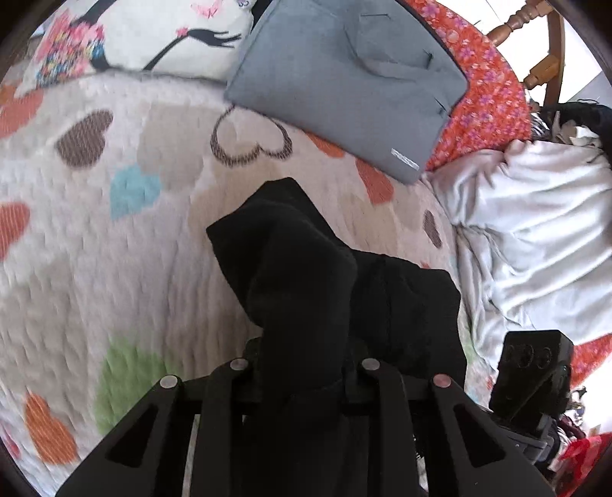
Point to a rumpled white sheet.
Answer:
(536, 221)

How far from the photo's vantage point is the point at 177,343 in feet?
0.460

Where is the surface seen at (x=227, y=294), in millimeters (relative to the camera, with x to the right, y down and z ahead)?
(-60, 29, 173)

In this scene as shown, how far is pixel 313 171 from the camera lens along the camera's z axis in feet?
0.916

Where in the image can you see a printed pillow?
(152,34)

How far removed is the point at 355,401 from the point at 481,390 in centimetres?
50.9

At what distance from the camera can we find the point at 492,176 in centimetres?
40.4

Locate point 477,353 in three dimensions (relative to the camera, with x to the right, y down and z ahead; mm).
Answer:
(375, 210, 377)

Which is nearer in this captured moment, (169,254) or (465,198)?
(169,254)

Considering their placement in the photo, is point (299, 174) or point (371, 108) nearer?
point (299, 174)

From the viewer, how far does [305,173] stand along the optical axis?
0.884 feet

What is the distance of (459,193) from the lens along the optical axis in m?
0.466

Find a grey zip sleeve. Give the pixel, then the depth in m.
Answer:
(344, 84), 0.263 m

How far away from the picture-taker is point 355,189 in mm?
315

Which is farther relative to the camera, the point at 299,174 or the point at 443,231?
the point at 443,231

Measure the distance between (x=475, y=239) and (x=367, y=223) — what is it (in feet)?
1.176

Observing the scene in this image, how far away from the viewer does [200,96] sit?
22.7cm

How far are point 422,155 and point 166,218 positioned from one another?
0.428 m

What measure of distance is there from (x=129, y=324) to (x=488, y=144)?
30.20 inches

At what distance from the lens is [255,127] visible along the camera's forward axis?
25.5cm

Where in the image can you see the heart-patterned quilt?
[95,267]
